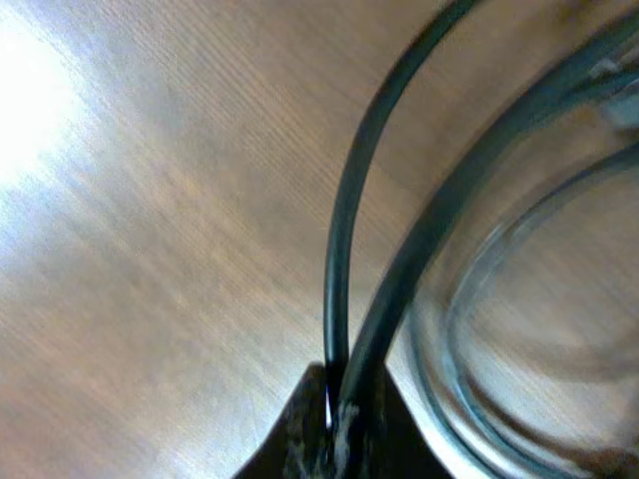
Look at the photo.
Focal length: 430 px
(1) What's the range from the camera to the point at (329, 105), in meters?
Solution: 0.141 meters
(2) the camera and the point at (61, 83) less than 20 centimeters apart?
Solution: yes
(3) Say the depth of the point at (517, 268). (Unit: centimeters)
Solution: 14.8 centimeters
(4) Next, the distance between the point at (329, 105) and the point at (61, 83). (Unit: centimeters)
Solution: 9.4 centimeters
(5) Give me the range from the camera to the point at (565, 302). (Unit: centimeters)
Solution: 14.9 centimeters
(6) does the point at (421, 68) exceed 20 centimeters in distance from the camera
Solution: no
